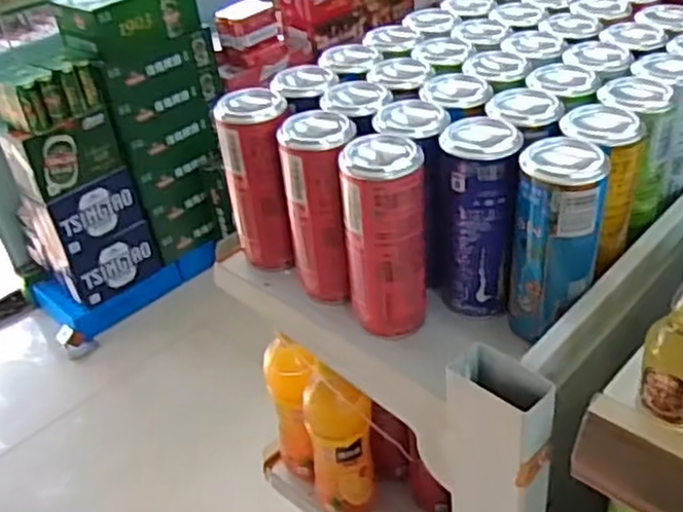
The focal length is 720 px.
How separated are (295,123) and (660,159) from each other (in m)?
0.279

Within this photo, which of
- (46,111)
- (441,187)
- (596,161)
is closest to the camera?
(596,161)

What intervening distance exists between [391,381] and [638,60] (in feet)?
1.071

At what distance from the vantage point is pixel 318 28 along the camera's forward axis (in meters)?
2.706

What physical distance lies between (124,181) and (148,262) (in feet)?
0.929

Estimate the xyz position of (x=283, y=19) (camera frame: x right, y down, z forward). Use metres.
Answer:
(-0.213, -0.876, 2.650)

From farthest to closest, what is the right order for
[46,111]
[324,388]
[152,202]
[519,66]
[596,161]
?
1. [152,202]
2. [46,111]
3. [324,388]
4. [519,66]
5. [596,161]

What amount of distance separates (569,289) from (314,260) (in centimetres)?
19.5

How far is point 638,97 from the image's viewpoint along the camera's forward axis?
510 mm

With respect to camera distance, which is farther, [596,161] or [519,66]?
[519,66]

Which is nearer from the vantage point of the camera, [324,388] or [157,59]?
[324,388]

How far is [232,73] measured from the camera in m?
2.554

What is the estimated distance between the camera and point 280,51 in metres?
2.537

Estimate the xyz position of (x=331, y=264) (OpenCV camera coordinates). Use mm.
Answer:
(-7, 6, 561)

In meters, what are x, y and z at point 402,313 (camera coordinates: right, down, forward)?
(0.045, 0.042, 0.531)

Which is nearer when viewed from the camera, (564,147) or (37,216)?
(564,147)

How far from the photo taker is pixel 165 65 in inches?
89.66

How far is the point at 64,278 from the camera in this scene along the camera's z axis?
7.664 ft

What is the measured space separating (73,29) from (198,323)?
1.003 meters

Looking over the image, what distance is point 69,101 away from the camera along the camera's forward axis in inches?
84.26

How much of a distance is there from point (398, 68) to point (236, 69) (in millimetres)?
2069

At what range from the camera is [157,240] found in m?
2.444

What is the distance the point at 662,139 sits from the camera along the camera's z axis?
1.746ft
